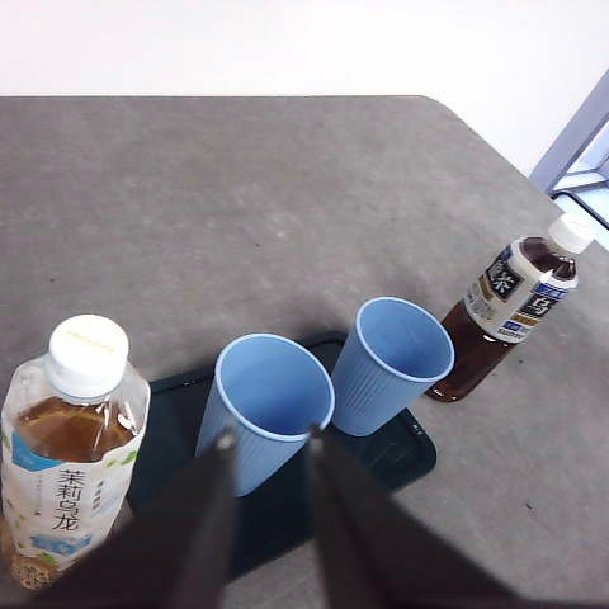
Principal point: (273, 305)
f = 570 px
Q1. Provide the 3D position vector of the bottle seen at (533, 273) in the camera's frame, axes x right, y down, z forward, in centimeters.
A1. 19.9, -2.5, 44.4

